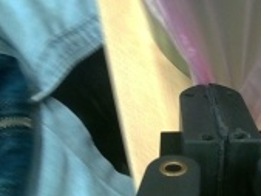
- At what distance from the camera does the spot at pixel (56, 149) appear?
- 250 millimetres.
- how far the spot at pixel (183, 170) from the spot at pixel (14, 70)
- 211 millimetres.
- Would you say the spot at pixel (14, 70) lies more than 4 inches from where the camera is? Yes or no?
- Yes.
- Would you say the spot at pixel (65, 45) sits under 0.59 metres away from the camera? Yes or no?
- Yes.
